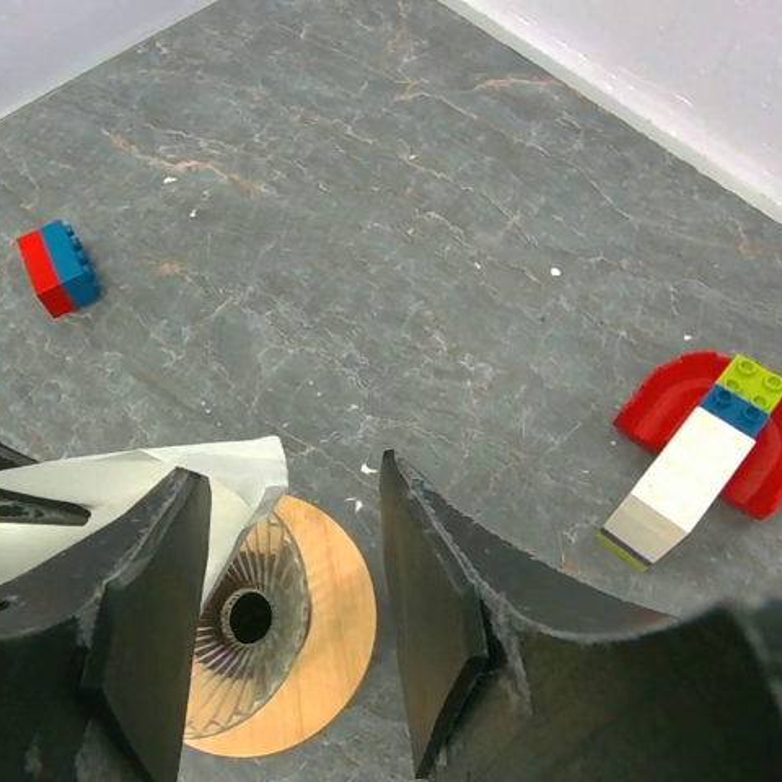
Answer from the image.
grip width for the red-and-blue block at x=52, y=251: 0.043 m.
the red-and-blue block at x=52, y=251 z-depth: 0.535 m.
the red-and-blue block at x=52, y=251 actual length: 0.067 m.
